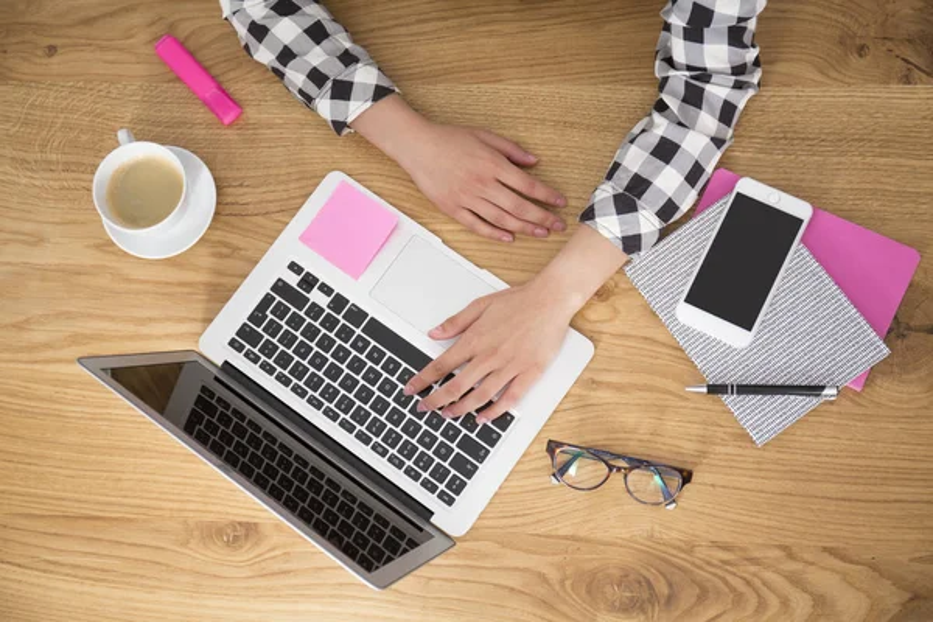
What's the camera depth reading for the striped notebook at (781, 339)? In meters, please. 1.20
Is the black pen at (768, 389) out past 3 meters from the camera? Write 1 for yes and 0 for no. 0
What is the true 3D distance from the striped notebook at (781, 339) to the black pen at (768, 389)? In meters, please. 0.05
If I'm looking through this camera, how far away is the laptop keyboard at (363, 383)? In meters, please. 1.23
